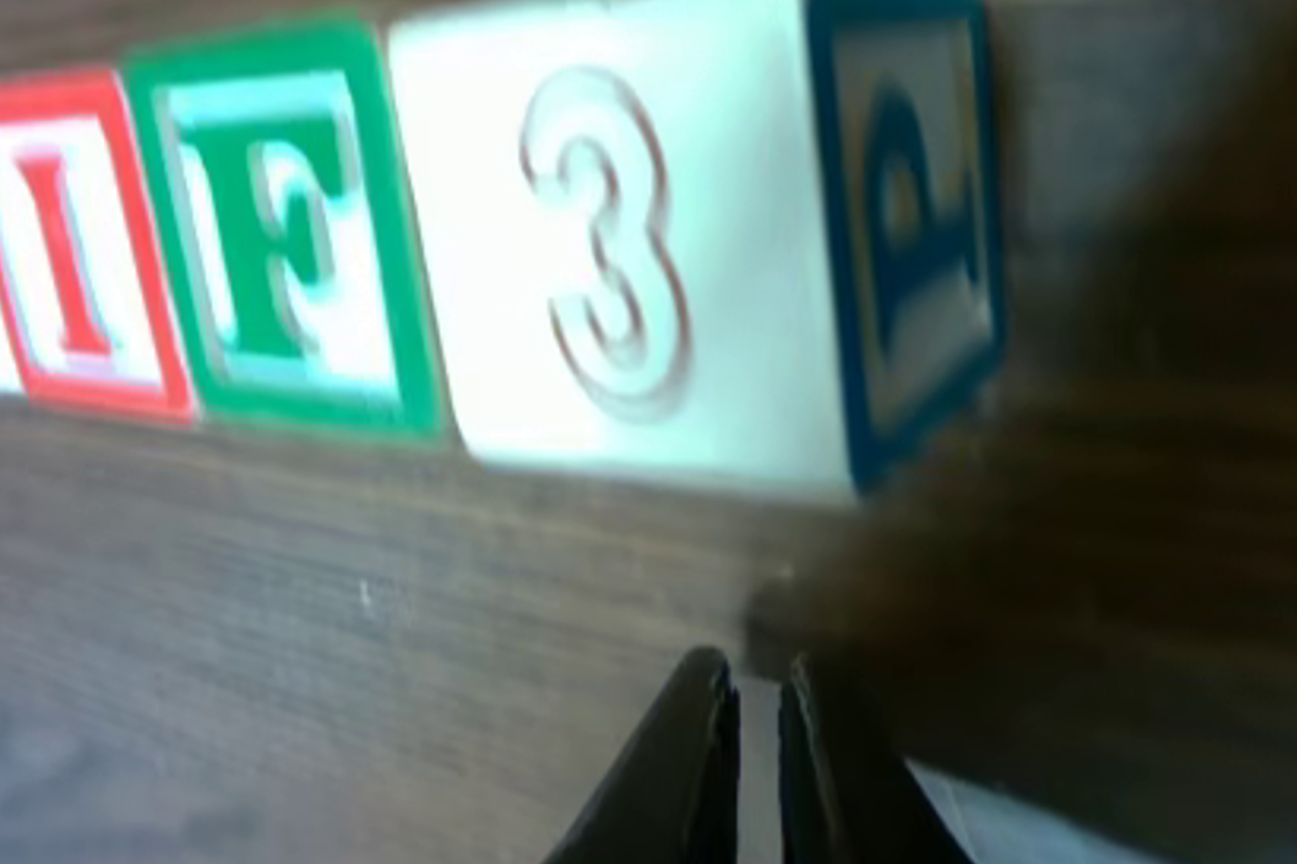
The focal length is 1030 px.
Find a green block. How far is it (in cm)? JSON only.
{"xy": [260, 102], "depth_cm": 7.2}
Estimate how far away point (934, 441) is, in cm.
8.7
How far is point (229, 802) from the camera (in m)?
0.166
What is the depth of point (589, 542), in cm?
11.0
